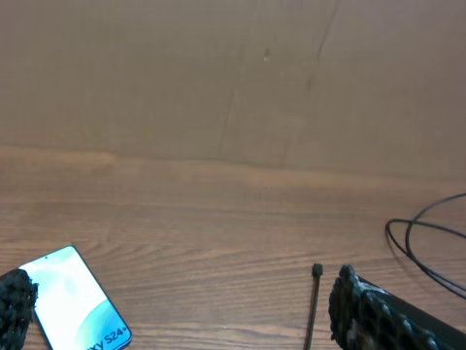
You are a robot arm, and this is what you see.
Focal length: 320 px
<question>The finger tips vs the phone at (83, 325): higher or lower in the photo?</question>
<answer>higher</answer>
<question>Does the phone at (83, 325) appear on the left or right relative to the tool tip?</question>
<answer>left</answer>
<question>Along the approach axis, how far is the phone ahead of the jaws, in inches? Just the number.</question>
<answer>6</answer>
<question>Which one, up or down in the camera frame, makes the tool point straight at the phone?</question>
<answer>down</answer>
